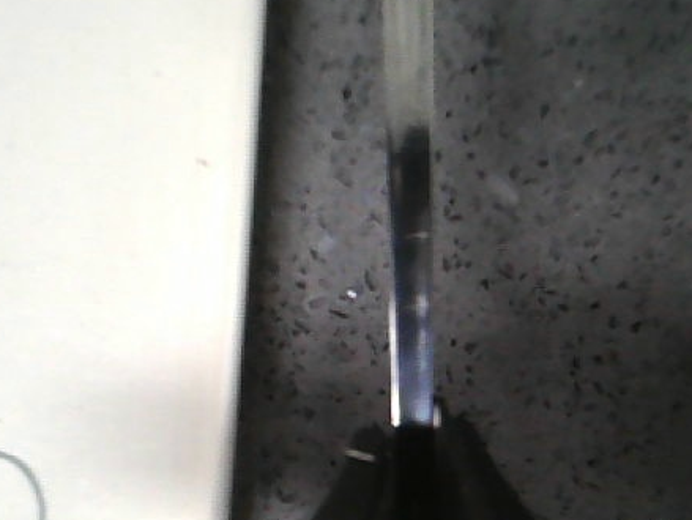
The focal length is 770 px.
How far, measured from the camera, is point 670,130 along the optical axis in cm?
15.3

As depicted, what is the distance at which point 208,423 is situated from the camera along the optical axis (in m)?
0.158

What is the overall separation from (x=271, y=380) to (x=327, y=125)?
0.053 meters

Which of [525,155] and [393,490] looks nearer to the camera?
[393,490]

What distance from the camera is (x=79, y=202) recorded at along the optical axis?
0.526 feet

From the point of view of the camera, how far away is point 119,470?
0.528 ft

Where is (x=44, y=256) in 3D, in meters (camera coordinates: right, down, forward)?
(-0.060, -0.001, 0.161)

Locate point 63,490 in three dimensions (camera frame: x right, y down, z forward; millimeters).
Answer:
(-57, 47, 162)

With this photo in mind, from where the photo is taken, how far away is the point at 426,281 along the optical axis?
0.125 meters

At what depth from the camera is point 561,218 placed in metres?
0.155

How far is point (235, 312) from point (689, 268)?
9.1 centimetres

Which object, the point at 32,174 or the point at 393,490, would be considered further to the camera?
the point at 32,174

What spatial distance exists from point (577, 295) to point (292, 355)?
2.35 inches

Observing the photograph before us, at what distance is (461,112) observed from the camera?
0.156 m

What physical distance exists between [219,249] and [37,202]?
0.038m

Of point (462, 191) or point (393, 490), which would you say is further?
point (462, 191)

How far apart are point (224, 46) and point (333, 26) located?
0.072 feet

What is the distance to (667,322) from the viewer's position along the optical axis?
15.4 centimetres

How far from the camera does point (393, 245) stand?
0.128 m

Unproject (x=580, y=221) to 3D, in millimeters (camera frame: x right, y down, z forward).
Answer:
(48, -8, 155)

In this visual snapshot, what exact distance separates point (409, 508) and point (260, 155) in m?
0.086
